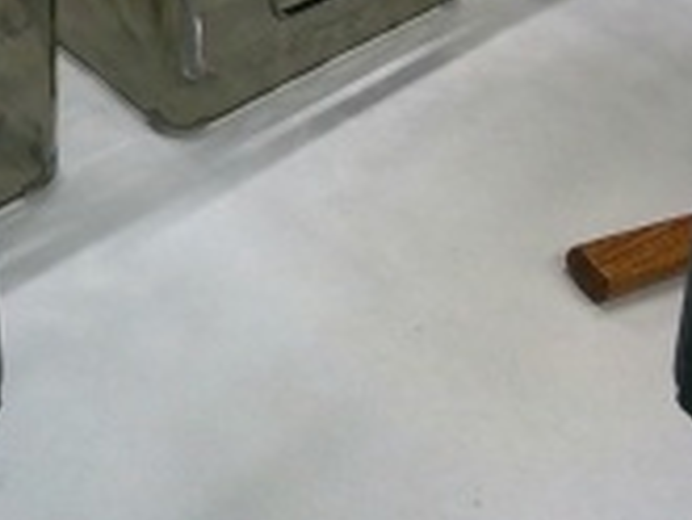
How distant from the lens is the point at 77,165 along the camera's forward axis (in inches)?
9.94

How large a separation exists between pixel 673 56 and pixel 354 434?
8.75 inches

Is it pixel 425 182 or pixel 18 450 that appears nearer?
pixel 18 450

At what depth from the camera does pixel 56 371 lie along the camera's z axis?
0.681 feet

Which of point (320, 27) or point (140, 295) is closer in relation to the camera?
point (140, 295)

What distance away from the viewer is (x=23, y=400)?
201 mm

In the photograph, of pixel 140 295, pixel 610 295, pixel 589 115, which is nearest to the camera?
pixel 140 295

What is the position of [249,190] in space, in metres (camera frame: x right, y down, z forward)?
(-0.028, -0.020, 0.260)

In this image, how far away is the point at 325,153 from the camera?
277 millimetres

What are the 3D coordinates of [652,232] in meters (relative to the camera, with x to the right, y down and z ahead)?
(0.085, -0.008, 0.265)

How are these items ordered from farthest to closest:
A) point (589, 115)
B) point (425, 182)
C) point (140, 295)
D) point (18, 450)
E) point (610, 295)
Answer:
1. point (589, 115)
2. point (425, 182)
3. point (610, 295)
4. point (140, 295)
5. point (18, 450)

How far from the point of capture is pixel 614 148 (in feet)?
1.01

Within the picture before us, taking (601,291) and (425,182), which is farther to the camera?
(425,182)

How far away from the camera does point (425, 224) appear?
265 mm

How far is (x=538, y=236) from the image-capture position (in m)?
0.27

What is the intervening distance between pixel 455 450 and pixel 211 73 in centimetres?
12.4

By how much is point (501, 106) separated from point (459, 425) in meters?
0.13

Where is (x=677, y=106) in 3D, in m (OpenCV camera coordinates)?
(0.117, -0.055, 0.331)

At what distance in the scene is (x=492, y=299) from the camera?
0.25 metres

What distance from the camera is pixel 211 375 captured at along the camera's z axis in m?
0.22

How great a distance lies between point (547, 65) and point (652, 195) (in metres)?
0.07

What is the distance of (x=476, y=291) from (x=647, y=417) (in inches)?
2.05

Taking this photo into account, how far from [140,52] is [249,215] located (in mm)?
58
